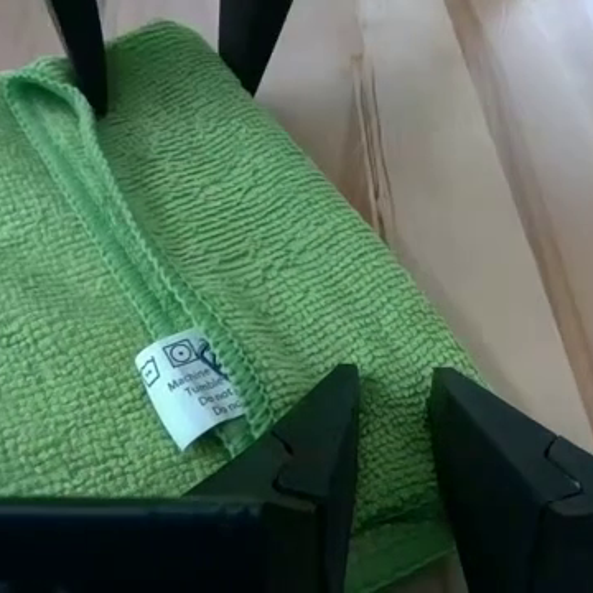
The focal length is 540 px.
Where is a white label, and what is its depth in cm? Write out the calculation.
Position in the image: (191, 392)
Edges: (153, 404), (219, 366)
Size in the image = √((219 − 153)² + (404 − 366)²) = 76 px
Real size ≈ 1.4 cm
Distance = focal length × real size / size in the image = 540 × 1.4 / 76 = 9.9 cm
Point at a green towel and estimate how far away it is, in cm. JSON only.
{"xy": [48, 236], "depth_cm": 12.3}
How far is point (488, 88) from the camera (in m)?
0.184
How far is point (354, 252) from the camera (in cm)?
12.6
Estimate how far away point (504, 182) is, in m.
0.159
